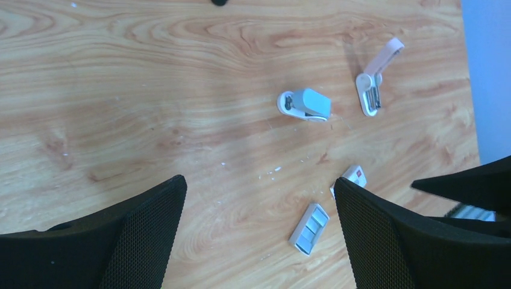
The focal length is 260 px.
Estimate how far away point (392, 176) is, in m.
0.433
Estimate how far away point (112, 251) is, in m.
0.077
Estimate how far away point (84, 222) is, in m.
0.079
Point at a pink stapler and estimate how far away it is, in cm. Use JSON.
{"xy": [369, 79], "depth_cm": 36.6}
